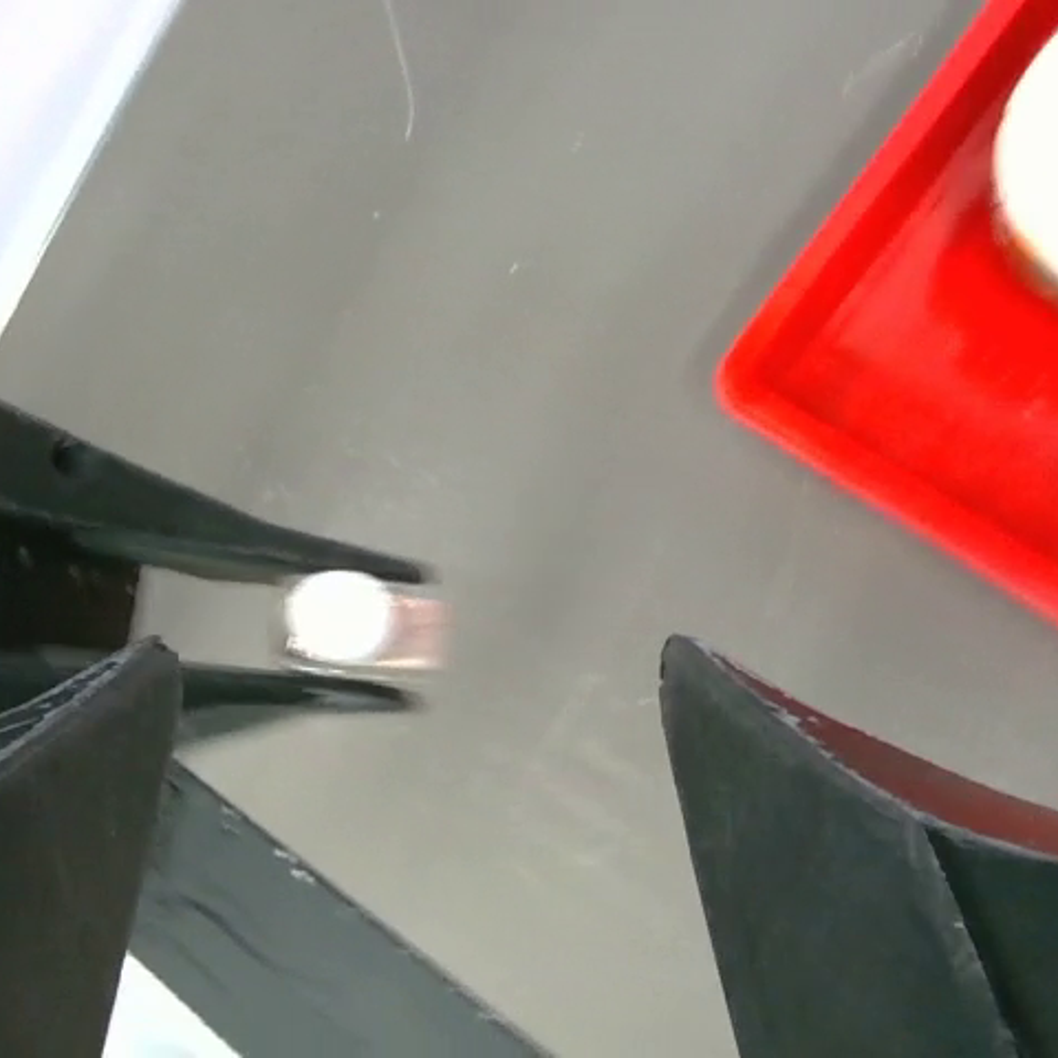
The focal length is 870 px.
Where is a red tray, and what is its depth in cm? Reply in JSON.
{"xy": [900, 362], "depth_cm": 45.4}
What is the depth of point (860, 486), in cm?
38.3
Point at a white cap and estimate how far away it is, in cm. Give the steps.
Pixel: (342, 607)
Opposite edges: (285, 618), (393, 618)
Span in pixels = 393 - 285 = 108 px
True span ≈ 2.3 cm
Distance from the camera = focal length × true span / span in pixels = 870 × 2.3 / 108 = 18.5 cm
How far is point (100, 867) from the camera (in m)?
0.111
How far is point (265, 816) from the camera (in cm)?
53.1
